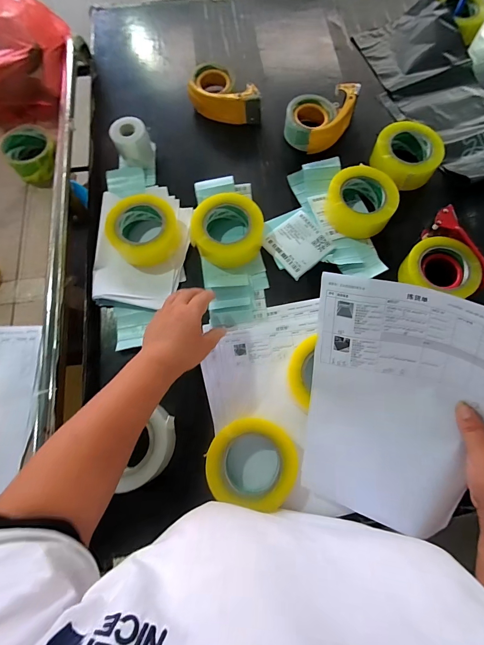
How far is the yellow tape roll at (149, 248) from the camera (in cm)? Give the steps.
Endpoints: (104, 231), (181, 231)
True size ≈ 14.4 cm
Size in the image = 181 - 104 = 77 px
Focal length ≈ 320 px
Distance from the camera = focal length × true size / size in the image = 320 × 14.4 / 77 = 59.8 cm
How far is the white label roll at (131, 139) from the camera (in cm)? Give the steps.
Endpoints: (122, 117), (148, 168)
True size ≈ 11.7 cm
Size in the image = √((148 - 122)² + (168 - 117)²) = 57 px
Distance from the camera = focal length × true size / size in the image = 320 × 11.7 / 57 = 65.7 cm
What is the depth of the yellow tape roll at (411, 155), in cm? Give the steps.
Endpoints: (381, 130), (433, 174)
True size ≈ 14.1 cm
Size in the image = √((433 - 381)² + (174 - 130)²) = 68 px
Distance from the camera = focal length × true size / size in the image = 320 × 14.1 / 68 = 66.4 cm
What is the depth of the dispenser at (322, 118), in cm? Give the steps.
Endpoints: (285, 116), (352, 116)
True size ≈ 14.4 cm
Size in the image = 352 - 285 = 67 px
Distance from the camera = focal length × true size / size in the image = 320 × 14.4 / 67 = 68.8 cm
